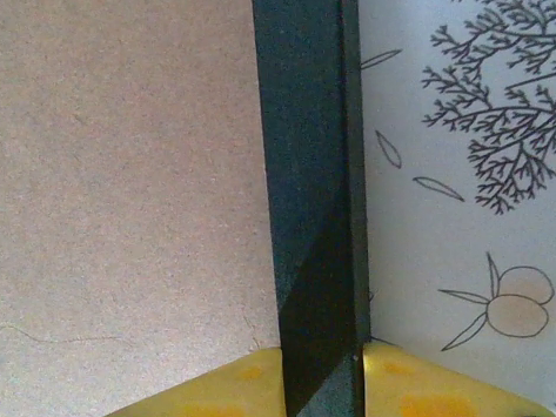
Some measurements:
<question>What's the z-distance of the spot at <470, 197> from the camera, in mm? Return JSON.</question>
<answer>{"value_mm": 83}</answer>
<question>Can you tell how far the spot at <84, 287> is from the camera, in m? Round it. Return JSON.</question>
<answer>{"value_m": 0.12}</answer>
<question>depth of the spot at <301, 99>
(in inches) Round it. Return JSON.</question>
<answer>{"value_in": 3}</answer>
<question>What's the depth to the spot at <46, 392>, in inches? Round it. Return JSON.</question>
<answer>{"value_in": 5}</answer>
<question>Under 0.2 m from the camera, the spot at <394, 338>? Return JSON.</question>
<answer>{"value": true}</answer>
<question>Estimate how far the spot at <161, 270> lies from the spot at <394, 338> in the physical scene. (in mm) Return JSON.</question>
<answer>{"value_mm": 57}</answer>
